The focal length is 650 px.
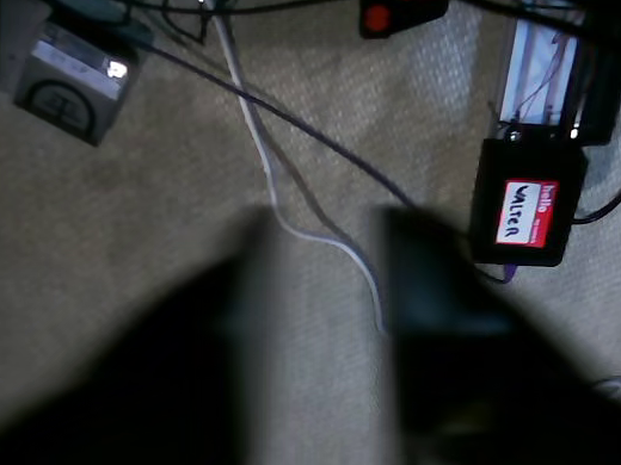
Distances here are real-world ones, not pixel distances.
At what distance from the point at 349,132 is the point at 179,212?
0.217 meters

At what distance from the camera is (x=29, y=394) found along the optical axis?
0.931 m

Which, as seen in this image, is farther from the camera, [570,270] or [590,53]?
[570,270]

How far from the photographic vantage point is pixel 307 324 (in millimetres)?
806

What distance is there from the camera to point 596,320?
78.6 centimetres

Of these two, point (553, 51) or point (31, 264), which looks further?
point (31, 264)

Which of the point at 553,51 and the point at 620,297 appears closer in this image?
the point at 553,51

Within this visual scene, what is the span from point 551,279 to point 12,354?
2.348 feet

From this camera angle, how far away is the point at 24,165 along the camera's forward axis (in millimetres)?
740

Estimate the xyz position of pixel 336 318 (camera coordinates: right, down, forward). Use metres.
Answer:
(0.032, 0.108, 0.797)

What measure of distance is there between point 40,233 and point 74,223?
49 millimetres

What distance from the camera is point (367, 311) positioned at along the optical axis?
785 mm

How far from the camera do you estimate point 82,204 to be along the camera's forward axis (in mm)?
757

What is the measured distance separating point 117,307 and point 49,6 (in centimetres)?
36.2

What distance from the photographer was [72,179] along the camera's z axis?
742 millimetres

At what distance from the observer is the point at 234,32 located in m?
0.641

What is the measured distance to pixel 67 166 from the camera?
0.734m

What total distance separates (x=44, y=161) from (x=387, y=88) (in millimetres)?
383

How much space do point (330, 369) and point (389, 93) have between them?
1.219ft

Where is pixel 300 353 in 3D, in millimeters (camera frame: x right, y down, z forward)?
(-12, 157, 830)

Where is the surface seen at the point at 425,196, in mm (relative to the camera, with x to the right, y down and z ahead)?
(125, -38, 701)
